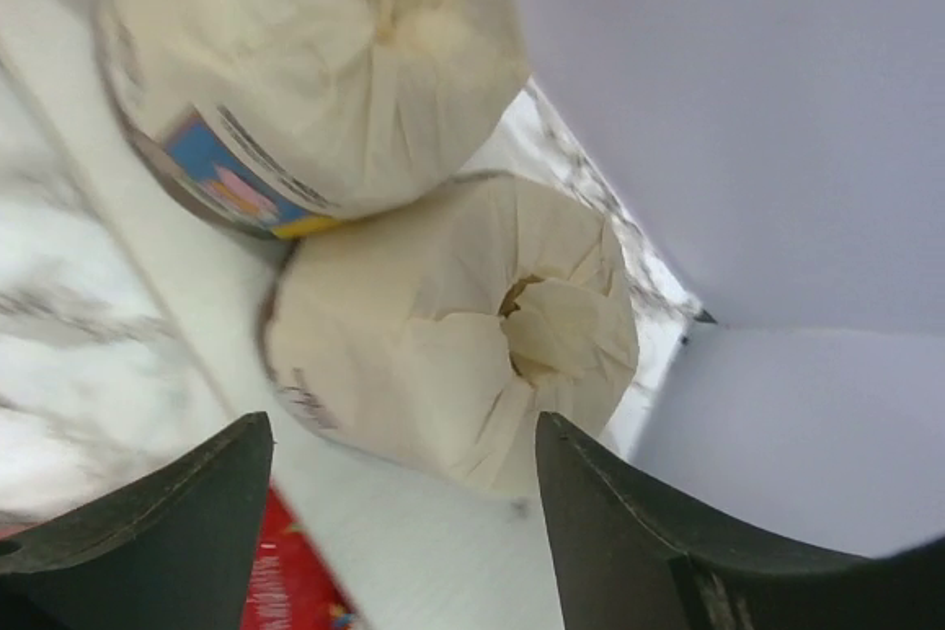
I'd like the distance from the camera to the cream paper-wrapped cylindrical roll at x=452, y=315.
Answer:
~0.203 m.
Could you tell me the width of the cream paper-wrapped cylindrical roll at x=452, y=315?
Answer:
~0.139 m.
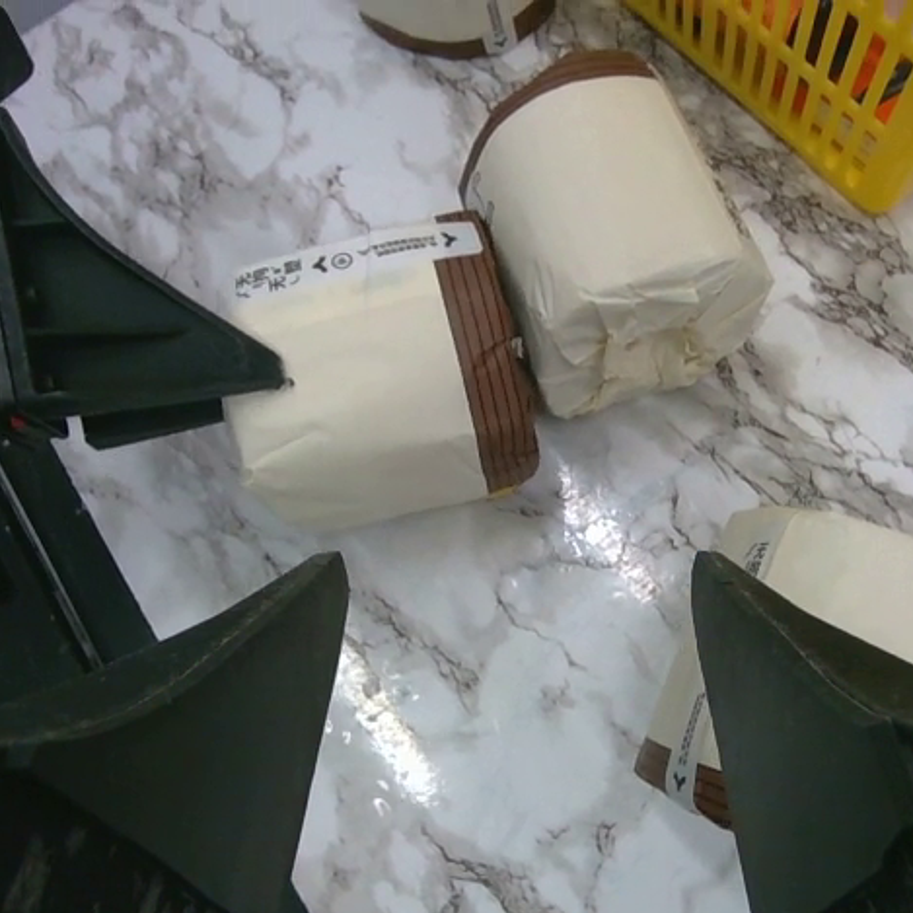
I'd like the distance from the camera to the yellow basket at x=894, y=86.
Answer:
~0.333 m.
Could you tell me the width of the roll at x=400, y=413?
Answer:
~0.112 m.
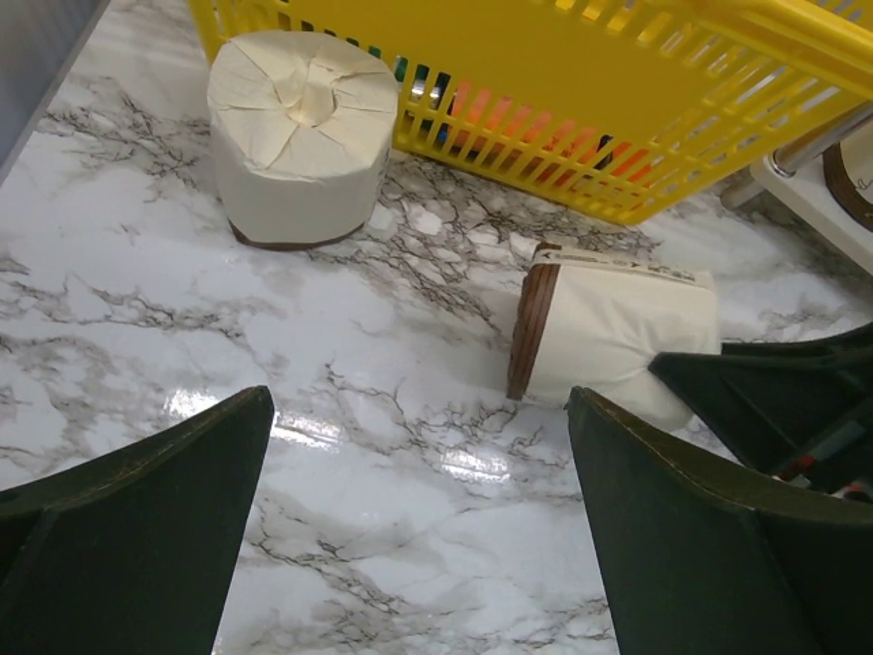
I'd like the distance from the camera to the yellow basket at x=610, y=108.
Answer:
~0.347 m.
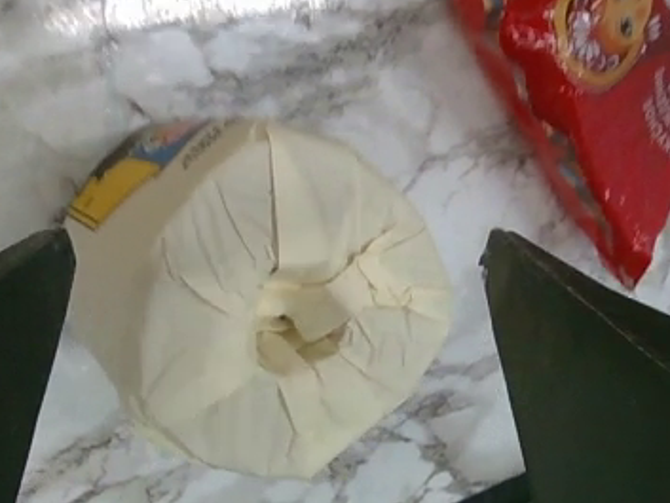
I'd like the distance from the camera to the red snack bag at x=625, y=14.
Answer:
~0.362 m.
